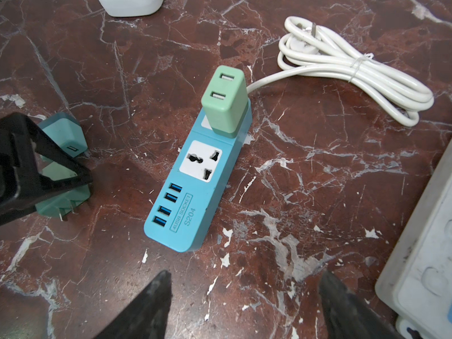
In the wrist image, what vertical offset does the seated green charger have from the end effector's pointing axis?
64 millimetres up

Relative to the hand, does the seated green charger fall on the left or right?
left

Sighting down the gripper, is the blue power strip within 30 millimetres of that line? (yes/no)
no

Forward gap along the tool axis between gripper tips and the seated green charger?
~98 millimetres

